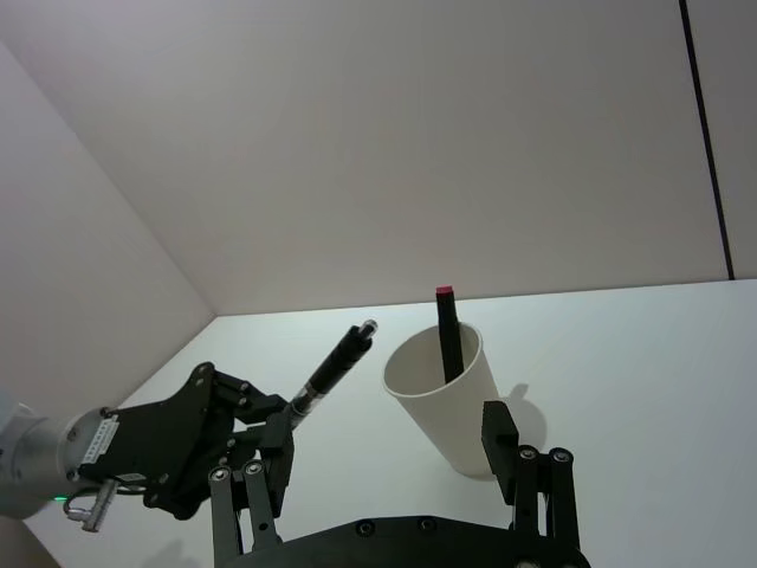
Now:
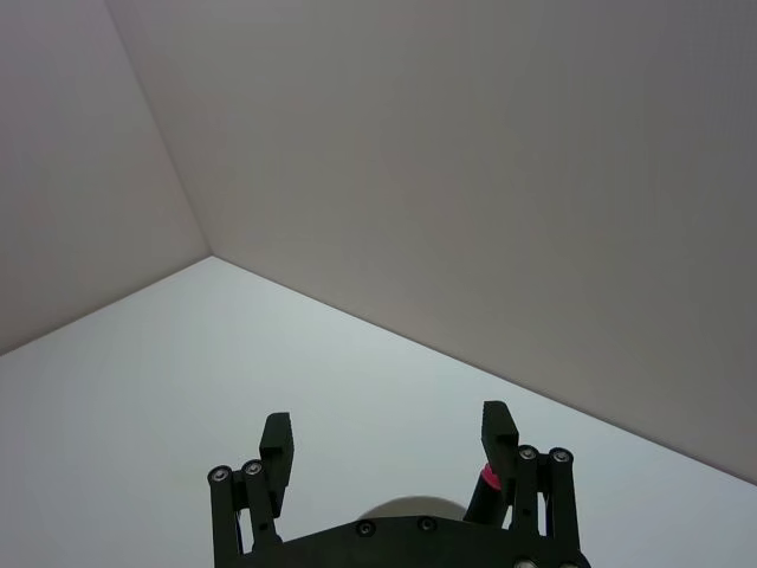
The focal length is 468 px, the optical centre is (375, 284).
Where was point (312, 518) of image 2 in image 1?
[367, 421]
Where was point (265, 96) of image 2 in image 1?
[238, 171]
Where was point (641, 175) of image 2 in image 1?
[481, 135]
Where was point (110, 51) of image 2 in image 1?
[100, 180]
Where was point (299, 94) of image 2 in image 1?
[263, 160]
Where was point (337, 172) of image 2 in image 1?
[305, 204]
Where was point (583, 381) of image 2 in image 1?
[510, 276]
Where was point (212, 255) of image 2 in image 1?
[218, 315]
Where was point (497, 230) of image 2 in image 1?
[421, 199]
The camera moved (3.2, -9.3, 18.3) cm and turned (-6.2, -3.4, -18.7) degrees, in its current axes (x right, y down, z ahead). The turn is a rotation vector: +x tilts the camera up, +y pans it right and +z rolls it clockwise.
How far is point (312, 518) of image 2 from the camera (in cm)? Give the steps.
In image 1: (367, 421)
Lens distortion: small
Corrected for the turn = (367, 421) rotated by (6.2, 3.4, 18.7) degrees = (360, 363)
Parallax in y = 363 − 518 = -155 px
Pixels from centre = 363 − 284 = 79 px
Depth = (focal length × move down − pixels from centre × move ahead) / parallax = (468 × (-9.3) − 79 × 18.3) / (-155) = (-4352.4 − 1445.7) / (-155) = -5798.1 / (-155) = 37.4 cm
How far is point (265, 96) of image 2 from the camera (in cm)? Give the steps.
In image 1: (238, 171)
Lens distortion: small
Corrected for the turn = (238, 171) rotated by (6.2, 3.4, 18.7) degrees = (315, 84)
Parallax in x = 315 − 265 = 50 px
Pixels from centre = 315 − 375 = -60 px
Depth = (focal length × move right − pixels from centre × move ahead) / parallax = (468 × 3.2 − (-60) × 18.3) / 50 = (1497.6 − (-1098)) / 50 = 2595.6 / 50 = 51.9 cm
